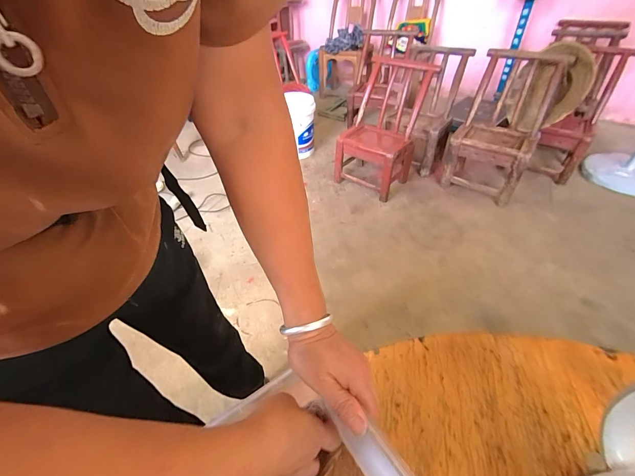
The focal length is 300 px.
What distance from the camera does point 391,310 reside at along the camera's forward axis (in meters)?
1.226

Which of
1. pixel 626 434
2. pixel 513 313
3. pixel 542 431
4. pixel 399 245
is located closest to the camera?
pixel 626 434

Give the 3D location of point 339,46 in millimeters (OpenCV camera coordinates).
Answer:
(177, -1567, 2424)

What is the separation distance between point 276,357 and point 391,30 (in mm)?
2493

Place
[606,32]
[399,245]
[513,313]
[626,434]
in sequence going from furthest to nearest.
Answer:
[606,32] > [399,245] > [513,313] > [626,434]

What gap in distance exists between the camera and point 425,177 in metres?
1.810

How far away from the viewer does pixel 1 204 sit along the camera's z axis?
0.470ft

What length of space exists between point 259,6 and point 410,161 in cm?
169.4

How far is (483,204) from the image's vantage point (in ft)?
5.443

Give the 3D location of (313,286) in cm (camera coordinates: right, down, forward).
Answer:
(-0.4, 5.3, 32.9)

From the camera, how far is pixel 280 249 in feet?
1.004

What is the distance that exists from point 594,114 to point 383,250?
1.299m

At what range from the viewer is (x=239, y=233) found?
1578 millimetres

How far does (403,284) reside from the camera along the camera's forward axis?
52.38 inches

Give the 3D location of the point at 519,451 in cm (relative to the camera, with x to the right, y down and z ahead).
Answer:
(24.1, 25.5, 35.4)

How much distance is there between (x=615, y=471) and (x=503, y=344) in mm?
174

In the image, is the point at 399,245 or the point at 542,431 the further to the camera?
the point at 399,245

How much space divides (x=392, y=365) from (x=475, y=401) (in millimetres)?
112

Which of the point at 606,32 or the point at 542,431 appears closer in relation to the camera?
the point at 542,431

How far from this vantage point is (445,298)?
4.057 feet

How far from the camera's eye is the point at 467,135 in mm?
1545

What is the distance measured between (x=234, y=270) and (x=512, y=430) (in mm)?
1193
